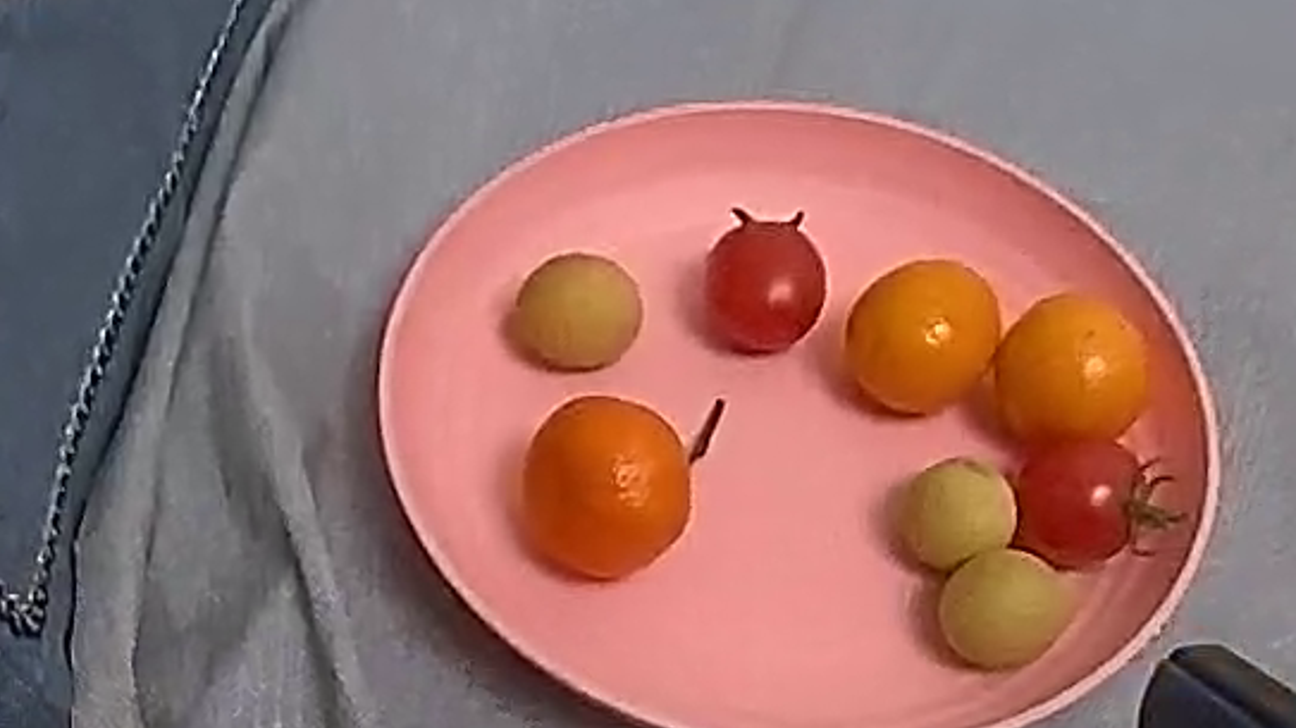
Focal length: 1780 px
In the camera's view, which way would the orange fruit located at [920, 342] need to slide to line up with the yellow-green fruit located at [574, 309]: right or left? left
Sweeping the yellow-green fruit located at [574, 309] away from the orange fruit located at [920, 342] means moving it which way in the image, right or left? left
